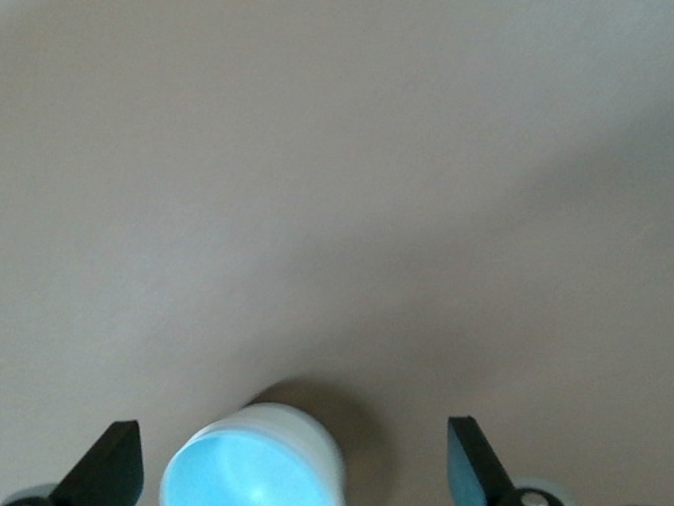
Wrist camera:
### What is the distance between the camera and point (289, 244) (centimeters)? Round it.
35cm

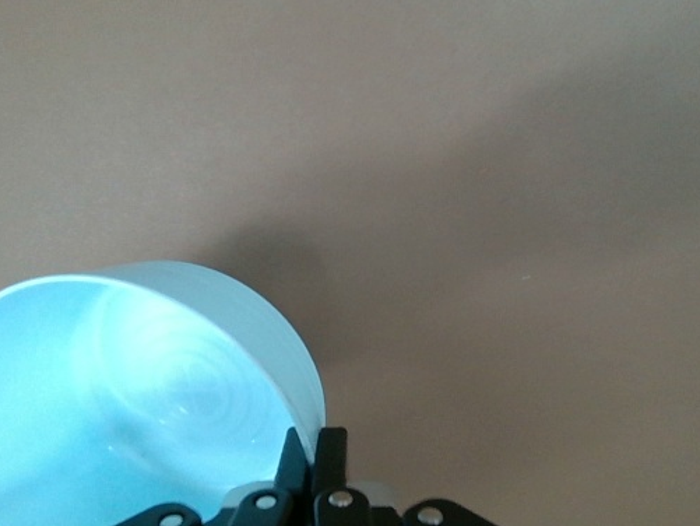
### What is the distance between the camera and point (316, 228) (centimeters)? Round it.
29cm

